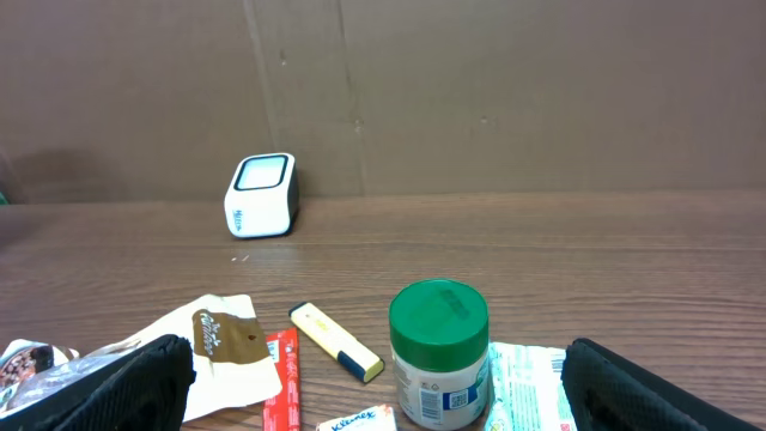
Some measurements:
Q1. How far ahead, along the approach direction, is the brown-and-cream snack packet @ column 217, row 322 from the gripper fingers?
Options: 8.2 inches | 5.6 inches | 17.0 inches | 11.8 inches
A1. 8.2 inches

Q2. so is the jar @ column 437, row 311 left of the tool tip or what
Options: No | Yes
A2. No

Q3. Compute the lateral displacement of the brown-and-cream snack packet @ column 217, row 322 from the center of the fingertips.
Options: 5.9 inches left | 5.9 inches right
A3. 5.9 inches left

Q4. Would the hand remain short of the jar @ column 437, row 311 following a 2 inches forward move along its axis?
Options: Yes | No
A4. Yes

